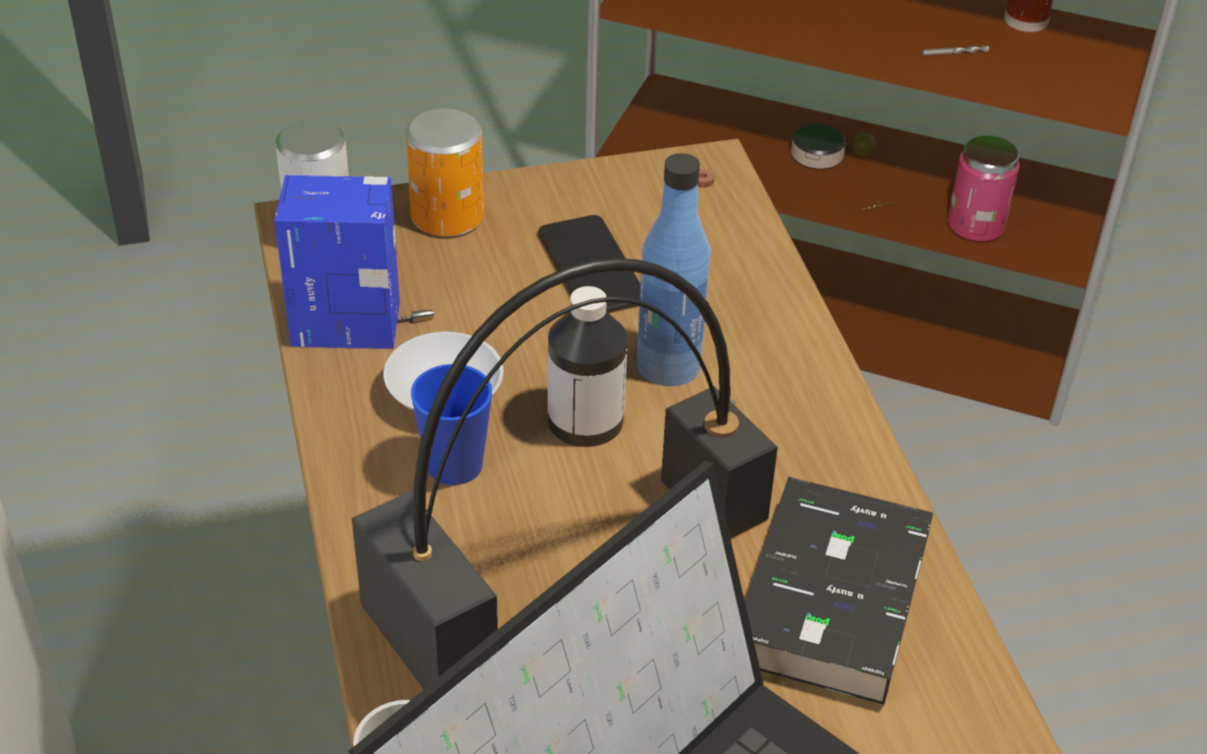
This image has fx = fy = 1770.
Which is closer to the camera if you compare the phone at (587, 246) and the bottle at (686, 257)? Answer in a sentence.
Comparing how far the phone at (587, 246) and the bottle at (686, 257) are from the camera, the nearer is the bottle.
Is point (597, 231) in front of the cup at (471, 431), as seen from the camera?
nope
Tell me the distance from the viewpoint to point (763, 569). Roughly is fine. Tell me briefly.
Point (763, 569) lies at roughly 1.4 metres from the camera.
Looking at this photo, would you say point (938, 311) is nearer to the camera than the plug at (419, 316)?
nope
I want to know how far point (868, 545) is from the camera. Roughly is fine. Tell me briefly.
Measured from the camera, point (868, 545) is 1.4 metres away.
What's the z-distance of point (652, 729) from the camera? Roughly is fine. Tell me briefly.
The image puts point (652, 729) at a depth of 1.3 metres.
